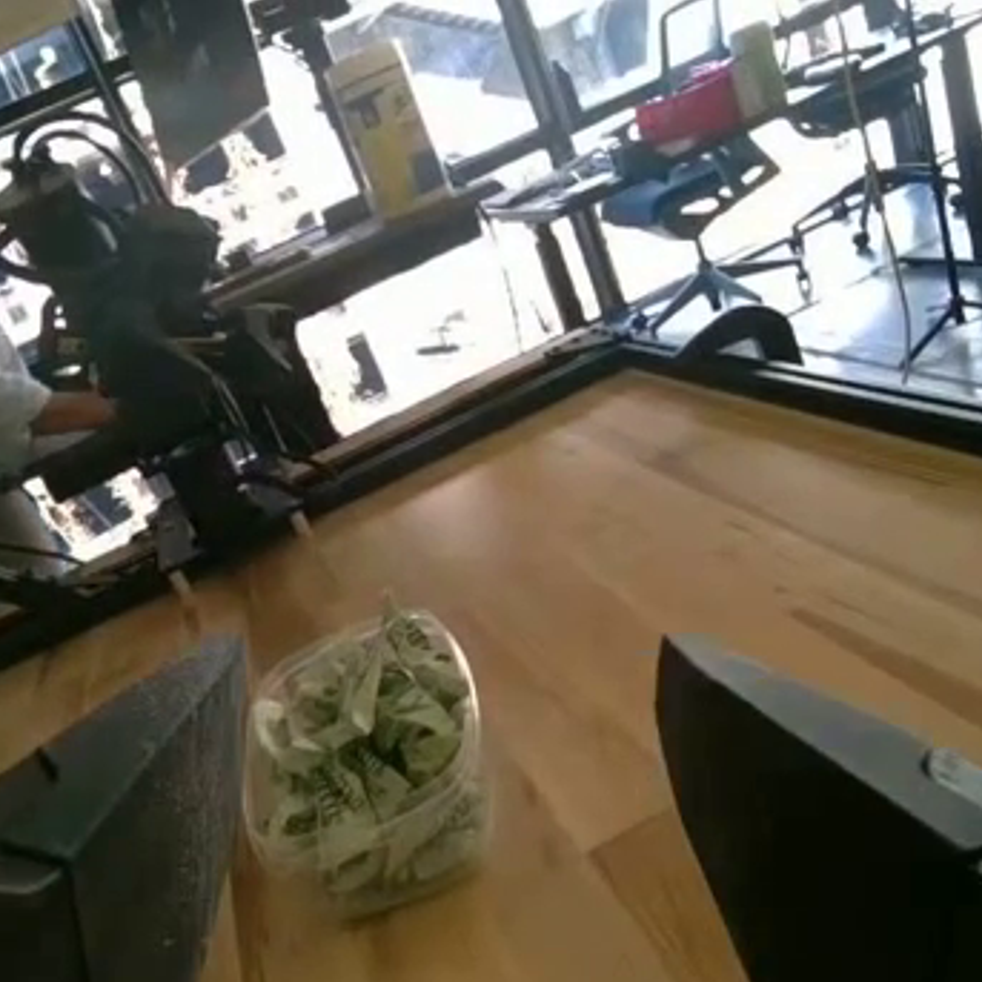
Range to the container at <370, 78>? Round it.

118cm

Planning a pinch grasp on the container at <370, 78>: how wide is it? Round it.

10cm

Give the true size of the container at <370, 78> along its longest axis. Round it.

20cm

